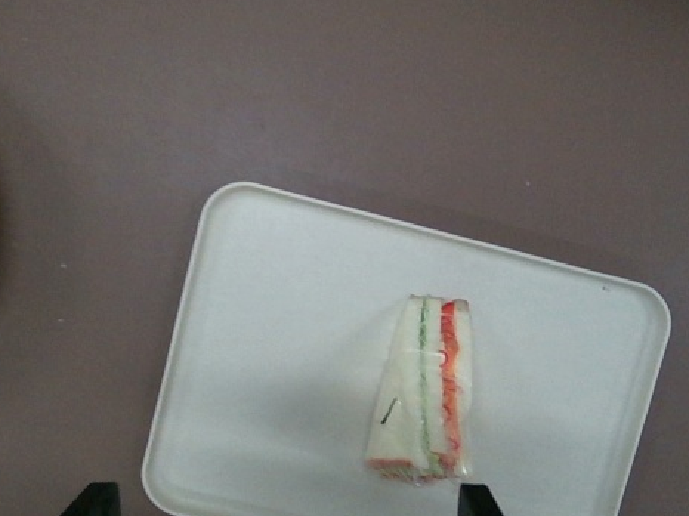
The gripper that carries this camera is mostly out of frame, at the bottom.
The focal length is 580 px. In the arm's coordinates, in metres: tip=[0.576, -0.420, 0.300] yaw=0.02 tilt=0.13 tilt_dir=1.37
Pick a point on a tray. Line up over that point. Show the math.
Tray: pixel (258, 317)
Spot straight below the gripper: (308, 360)
Gap right in the image ~ -0.039 m
Gap up in the image ~ 0.035 m
Image right, in the arm's axes = (cos(yaw), sin(yaw)) = (cos(0.02), sin(0.02)) = (1.000, 0.020)
Image up, in the arm's axes = (-sin(yaw), cos(yaw)) = (-0.020, 1.000)
Move = gap right * image right + gap up * image up = -0.039 * (1.000, 0.020) + 0.035 * (-0.020, 1.000) = (-0.040, 0.034) m
Target = tip + move = (0.576, -0.420) + (-0.040, 0.034) = (0.536, -0.386) m
Length of the move = sqrt((-0.040)**2 + 0.034**2) = 0.052 m
Lined up to begin with (within 0.02 m)? 0.052 >= 0.02, so no
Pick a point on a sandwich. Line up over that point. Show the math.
Sandwich: pixel (422, 388)
Spot straight below the gripper: (308, 360)
Gap right in the image ~ 0.080 m
Gap up in the image ~ -0.014 m
Image right, in the arm's axes = (cos(yaw), sin(yaw)) = (cos(0.02), sin(0.02)) = (1.000, 0.020)
Image up, in the arm's axes = (-sin(yaw), cos(yaw)) = (-0.020, 1.000)
Move = gap right * image right + gap up * image up = 0.080 * (1.000, 0.020) + (-0.014) * (-0.020, 1.000) = (0.080, -0.012) m
Target = tip + move = (0.576, -0.420) + (0.080, -0.012) = (0.656, -0.432) m
Length of the move = sqrt(0.080**2 + (-0.012)**2) = 0.081 m
Lined up to begin with (within 0.02 m)? 0.081 >= 0.02, so no
